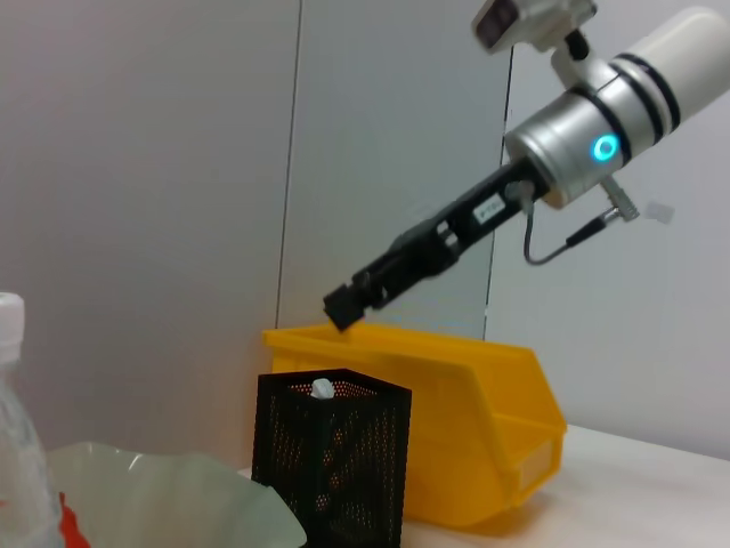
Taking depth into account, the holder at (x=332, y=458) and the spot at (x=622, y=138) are 24.7 cm apart.
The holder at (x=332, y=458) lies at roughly 40.1 cm from the camera.
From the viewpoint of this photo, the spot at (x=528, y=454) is 49.9 cm away.
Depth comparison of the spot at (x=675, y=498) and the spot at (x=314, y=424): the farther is the spot at (x=675, y=498).
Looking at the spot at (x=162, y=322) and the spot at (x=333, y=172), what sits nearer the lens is the spot at (x=162, y=322).
